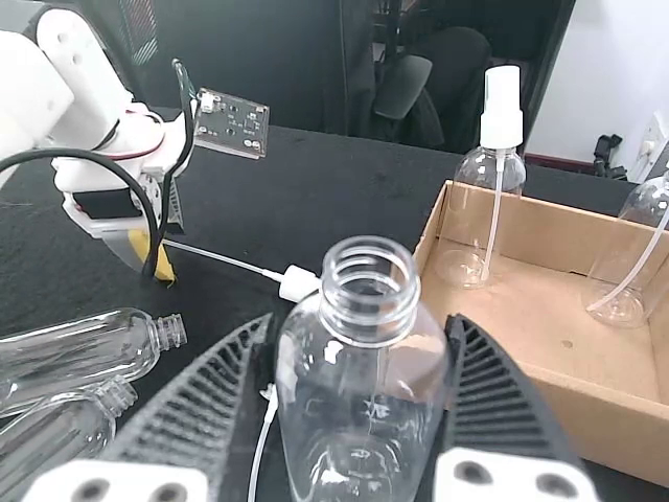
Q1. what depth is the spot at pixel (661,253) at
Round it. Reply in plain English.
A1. The camera is 0.31 meters from the spot at pixel (661,253).

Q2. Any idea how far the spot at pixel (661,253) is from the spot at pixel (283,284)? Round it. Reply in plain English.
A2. 0.25 meters or so.

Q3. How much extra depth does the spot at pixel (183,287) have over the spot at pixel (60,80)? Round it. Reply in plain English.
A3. About 0.12 meters further away.

